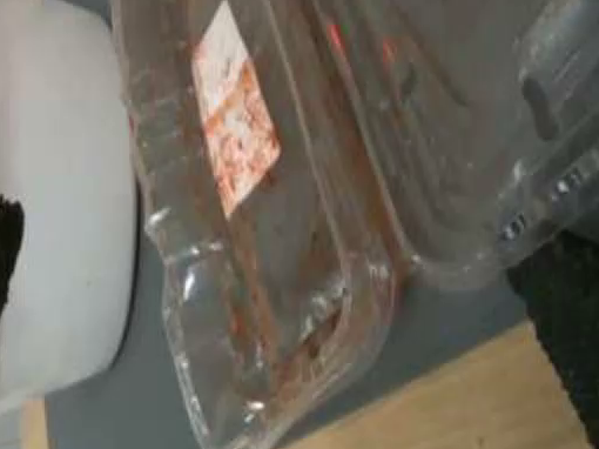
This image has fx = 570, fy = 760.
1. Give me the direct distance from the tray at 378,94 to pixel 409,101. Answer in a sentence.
It comes to 1 cm.
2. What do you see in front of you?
A see-through plastic container with reddish smears and a whitish patch inside sits on a grey surface, with a rounded white object to the left and light wood at the bottom.
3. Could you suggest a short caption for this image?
Empty clear plastic container with reddish stains
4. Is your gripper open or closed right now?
I can't tell for sure, because the jaws aren't clearly visible in this view.
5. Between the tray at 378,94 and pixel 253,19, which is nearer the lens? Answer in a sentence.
That would be the tray at 378,94.
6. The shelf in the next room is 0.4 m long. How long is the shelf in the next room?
0.4 m
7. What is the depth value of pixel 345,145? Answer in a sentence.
I'd estimate 17 cm.
